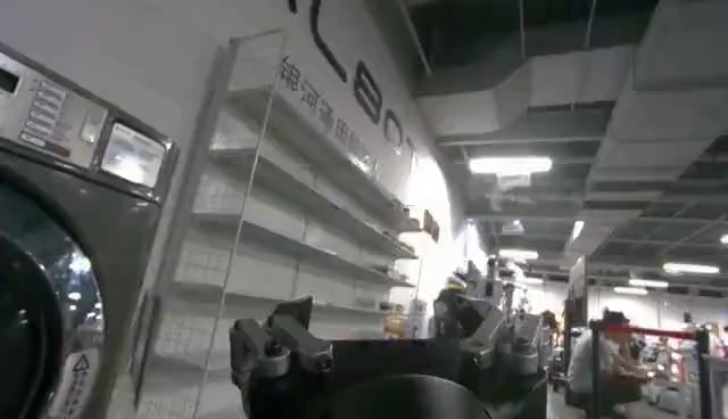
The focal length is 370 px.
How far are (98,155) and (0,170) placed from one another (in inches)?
4.80

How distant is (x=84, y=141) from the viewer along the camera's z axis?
0.573 meters

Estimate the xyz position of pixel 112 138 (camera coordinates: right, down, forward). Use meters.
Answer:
(-0.423, -0.127, 0.609)

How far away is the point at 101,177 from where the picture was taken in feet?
1.961

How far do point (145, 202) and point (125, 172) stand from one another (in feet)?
0.205

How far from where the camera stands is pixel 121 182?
0.627 m

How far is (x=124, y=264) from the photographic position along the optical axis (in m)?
0.642

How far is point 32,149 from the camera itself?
514mm

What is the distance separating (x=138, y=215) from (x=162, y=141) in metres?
0.146

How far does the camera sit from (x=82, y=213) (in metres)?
0.578

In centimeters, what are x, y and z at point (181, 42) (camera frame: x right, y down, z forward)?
(-78.1, -72.5, 154.9)

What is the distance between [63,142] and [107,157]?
6.4cm

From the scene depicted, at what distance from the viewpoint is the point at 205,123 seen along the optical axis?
1.670 meters

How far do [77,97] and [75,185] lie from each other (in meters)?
0.134

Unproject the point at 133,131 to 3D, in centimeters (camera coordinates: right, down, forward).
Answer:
(-40.6, -14.5, 64.0)

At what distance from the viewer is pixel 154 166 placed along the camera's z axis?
2.239ft

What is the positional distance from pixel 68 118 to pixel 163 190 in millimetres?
189

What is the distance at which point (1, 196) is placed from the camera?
491 mm
